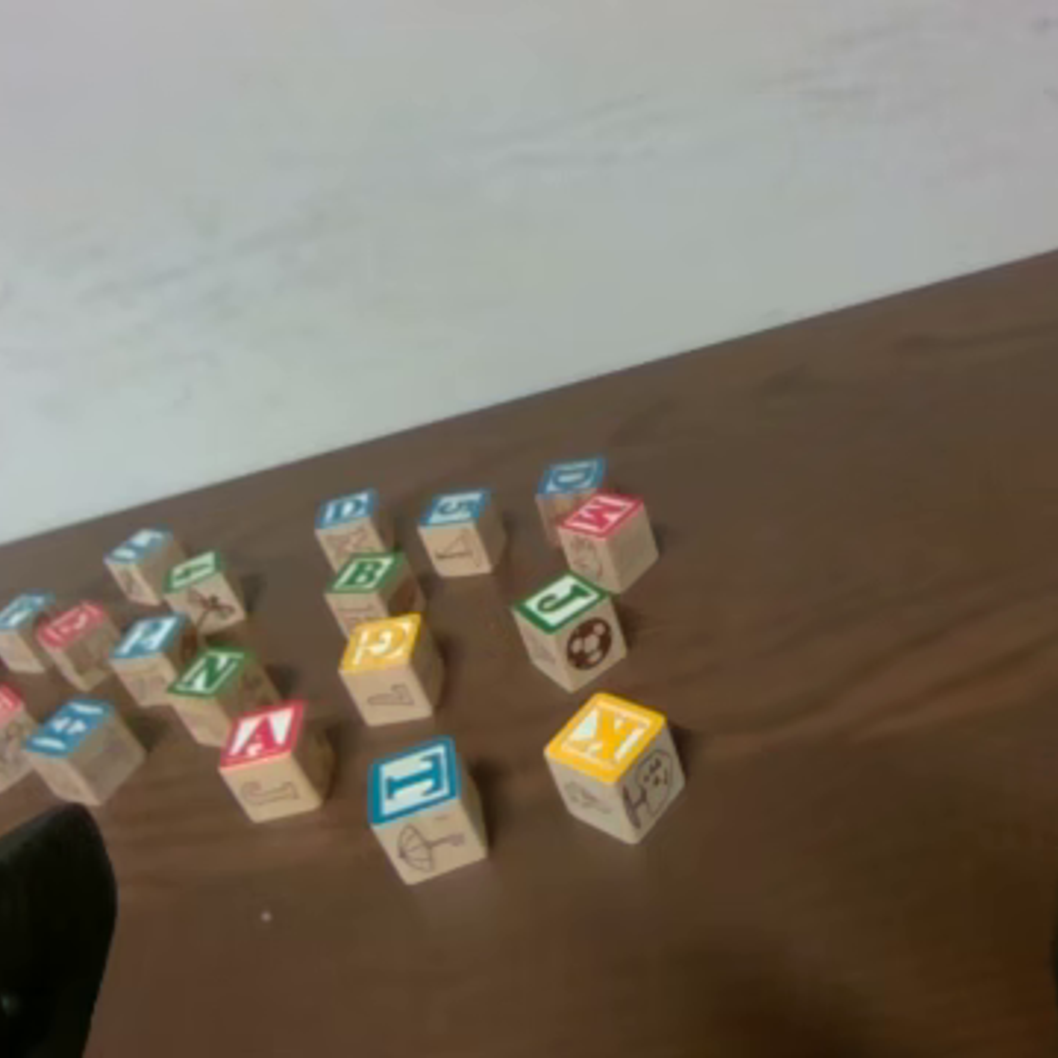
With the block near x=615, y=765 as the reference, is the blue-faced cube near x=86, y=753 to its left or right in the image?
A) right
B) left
B
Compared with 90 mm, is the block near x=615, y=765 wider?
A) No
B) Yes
A
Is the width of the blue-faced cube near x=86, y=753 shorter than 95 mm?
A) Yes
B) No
A
